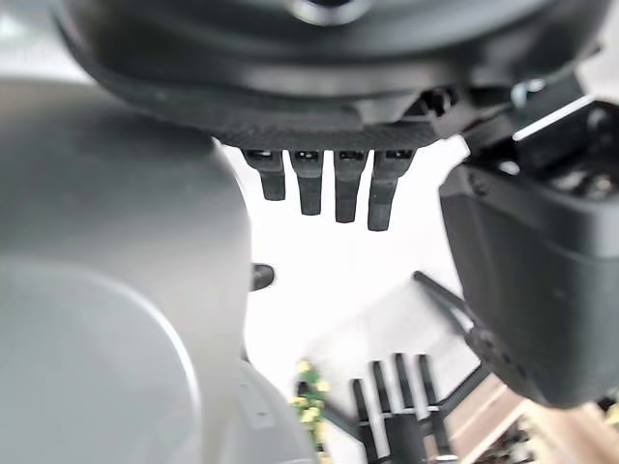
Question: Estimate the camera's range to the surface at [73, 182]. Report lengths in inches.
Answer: 2.8 in

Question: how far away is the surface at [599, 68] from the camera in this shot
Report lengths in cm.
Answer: 74.6 cm

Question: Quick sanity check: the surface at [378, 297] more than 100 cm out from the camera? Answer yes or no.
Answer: no

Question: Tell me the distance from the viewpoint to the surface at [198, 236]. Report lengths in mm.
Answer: 87 mm

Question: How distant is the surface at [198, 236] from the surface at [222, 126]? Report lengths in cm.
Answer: 3.6 cm

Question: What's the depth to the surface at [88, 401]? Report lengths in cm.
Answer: 7.4 cm

